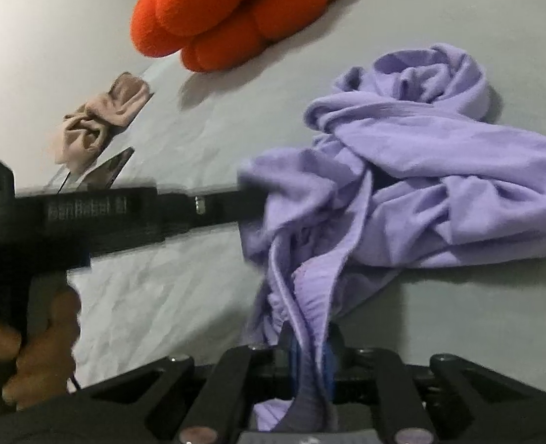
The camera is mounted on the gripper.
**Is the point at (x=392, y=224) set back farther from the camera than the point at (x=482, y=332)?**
yep

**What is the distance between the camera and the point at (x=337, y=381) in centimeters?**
8.8 centimetres

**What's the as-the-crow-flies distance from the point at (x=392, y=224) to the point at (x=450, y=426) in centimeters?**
13.0 centimetres

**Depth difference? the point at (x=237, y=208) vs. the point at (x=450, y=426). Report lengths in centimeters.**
12.7 centimetres

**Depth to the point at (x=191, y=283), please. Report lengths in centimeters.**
30.8 centimetres

